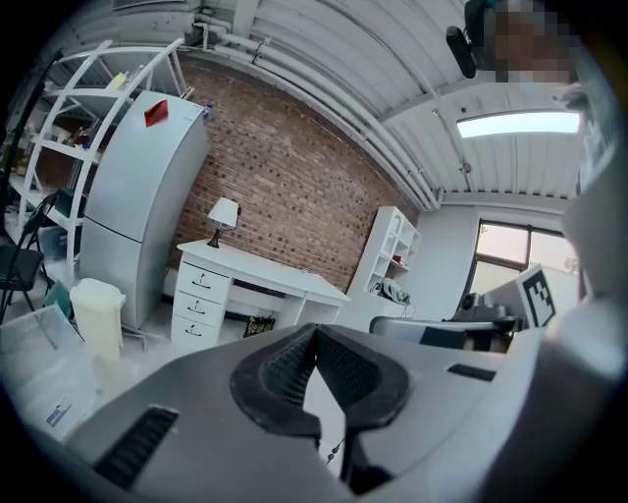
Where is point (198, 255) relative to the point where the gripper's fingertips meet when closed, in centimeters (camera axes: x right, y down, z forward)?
(-65.9, -1.2, 59.3)

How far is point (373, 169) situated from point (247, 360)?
8.056 ft

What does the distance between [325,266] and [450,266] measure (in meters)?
2.081

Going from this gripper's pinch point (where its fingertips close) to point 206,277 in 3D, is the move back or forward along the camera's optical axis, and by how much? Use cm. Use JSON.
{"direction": "forward", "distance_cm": 65.8}

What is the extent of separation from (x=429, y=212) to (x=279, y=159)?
286.2 centimetres

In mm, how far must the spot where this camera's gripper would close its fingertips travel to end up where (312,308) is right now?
1490

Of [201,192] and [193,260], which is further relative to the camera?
[201,192]

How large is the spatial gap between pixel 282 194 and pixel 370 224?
1.336 m

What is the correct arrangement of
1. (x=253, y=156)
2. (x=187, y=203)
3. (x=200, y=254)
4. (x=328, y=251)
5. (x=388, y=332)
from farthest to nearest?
1. (x=328, y=251)
2. (x=253, y=156)
3. (x=187, y=203)
4. (x=200, y=254)
5. (x=388, y=332)

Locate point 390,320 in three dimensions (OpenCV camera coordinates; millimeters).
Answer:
(63, 61, 110)

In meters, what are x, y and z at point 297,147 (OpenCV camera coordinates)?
(-0.194, -1.117, 1.453)

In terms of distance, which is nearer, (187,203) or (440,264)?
(187,203)

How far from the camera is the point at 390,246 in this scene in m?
1.904

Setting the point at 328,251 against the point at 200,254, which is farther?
the point at 328,251

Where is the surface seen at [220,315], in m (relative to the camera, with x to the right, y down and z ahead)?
(-0.629, 0.446, 0.834)

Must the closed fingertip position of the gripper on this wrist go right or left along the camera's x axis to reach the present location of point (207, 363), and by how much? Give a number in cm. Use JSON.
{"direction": "left", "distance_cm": 5.9}

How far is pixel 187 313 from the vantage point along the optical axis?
0.743 metres

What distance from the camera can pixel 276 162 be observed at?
138.6cm

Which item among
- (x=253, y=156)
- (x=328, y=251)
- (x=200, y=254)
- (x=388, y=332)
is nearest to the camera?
(x=388, y=332)

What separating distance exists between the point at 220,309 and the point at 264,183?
1193mm

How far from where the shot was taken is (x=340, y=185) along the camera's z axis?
1.764 metres

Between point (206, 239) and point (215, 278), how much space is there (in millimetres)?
652

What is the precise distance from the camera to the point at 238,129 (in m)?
1.150

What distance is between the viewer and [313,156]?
5.084ft

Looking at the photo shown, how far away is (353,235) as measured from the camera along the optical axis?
6.515 ft

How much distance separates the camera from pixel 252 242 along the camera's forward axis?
1417 mm

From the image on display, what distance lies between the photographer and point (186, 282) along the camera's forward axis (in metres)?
0.722
